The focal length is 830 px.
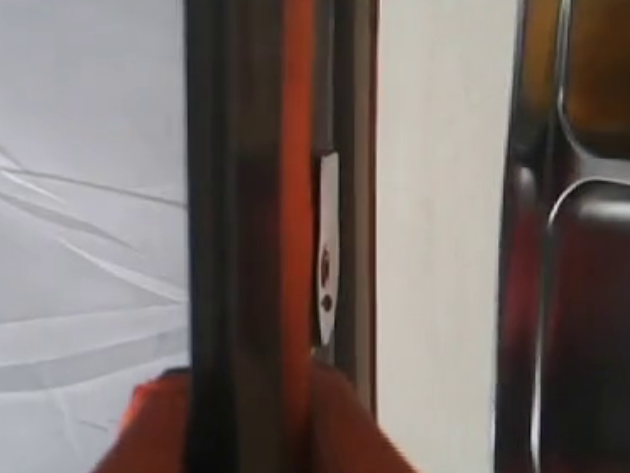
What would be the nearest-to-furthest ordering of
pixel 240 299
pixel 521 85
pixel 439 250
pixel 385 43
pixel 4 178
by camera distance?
pixel 240 299 < pixel 521 85 < pixel 439 250 < pixel 385 43 < pixel 4 178

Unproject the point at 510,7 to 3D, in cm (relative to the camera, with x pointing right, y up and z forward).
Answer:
(8.5, 10.0, 37.1)

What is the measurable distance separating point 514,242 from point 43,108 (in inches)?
16.87

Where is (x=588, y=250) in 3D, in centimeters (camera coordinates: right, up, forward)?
(8.7, -0.4, 27.6)

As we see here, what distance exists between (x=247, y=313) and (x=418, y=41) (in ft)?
1.248

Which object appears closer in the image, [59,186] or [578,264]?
[578,264]

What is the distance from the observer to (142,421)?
0.098m

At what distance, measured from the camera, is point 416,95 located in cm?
44.5

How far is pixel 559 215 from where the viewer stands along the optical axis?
271 mm

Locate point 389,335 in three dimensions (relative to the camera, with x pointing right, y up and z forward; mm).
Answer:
(42, -56, 480)

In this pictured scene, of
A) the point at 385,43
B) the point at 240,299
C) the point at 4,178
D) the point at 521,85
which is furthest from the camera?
the point at 4,178

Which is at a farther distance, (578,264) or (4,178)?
(4,178)

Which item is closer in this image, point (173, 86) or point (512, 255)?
point (512, 255)

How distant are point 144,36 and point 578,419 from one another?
17.63 inches

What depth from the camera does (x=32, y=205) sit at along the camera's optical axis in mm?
606

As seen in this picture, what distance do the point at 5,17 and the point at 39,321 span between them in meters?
0.227

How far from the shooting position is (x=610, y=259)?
27.9cm

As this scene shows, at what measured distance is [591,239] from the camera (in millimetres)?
276

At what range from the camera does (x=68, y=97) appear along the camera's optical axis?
1.976 ft

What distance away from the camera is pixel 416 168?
1.467ft

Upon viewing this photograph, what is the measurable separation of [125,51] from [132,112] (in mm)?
46

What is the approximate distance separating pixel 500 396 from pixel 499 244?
5.0 centimetres

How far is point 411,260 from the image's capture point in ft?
1.496
